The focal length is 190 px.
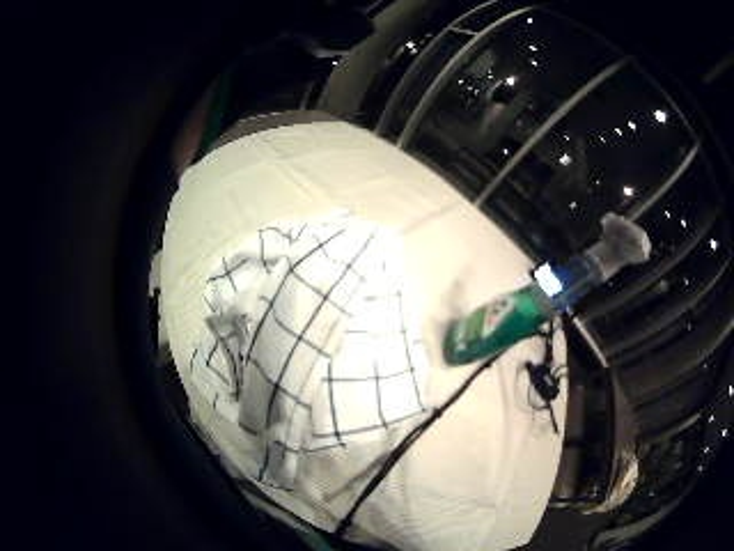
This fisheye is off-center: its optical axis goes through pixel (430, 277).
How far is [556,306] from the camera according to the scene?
5.52 inches

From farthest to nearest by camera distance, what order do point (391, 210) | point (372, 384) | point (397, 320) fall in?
1. point (391, 210)
2. point (397, 320)
3. point (372, 384)

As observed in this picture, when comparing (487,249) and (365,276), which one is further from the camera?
(487,249)

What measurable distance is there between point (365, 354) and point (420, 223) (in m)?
0.336

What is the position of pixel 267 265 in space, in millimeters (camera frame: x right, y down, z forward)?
(-216, -17, 186)

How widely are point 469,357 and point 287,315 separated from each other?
225 mm

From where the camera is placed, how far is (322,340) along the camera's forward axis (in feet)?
0.609

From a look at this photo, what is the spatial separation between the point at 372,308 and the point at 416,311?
0.233 feet

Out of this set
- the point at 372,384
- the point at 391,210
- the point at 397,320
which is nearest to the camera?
the point at 372,384

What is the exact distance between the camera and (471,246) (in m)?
0.508

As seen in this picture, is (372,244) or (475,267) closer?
(372,244)

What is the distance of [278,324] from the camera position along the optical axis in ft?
0.530

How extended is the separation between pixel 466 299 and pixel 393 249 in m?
0.174

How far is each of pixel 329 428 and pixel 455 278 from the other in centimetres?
33.7

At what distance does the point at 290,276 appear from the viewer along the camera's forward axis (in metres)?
0.200

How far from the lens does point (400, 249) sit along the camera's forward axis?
35.5 centimetres

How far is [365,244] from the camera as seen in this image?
0.312m

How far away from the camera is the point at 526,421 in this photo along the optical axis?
25.0 centimetres

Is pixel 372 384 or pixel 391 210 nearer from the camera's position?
pixel 372 384

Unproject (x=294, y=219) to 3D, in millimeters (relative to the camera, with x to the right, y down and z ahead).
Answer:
(-240, -104, 266)

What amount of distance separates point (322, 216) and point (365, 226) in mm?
87

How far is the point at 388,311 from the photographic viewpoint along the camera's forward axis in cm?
26.4

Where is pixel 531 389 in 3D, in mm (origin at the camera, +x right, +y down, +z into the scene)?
(206, 228, 305)
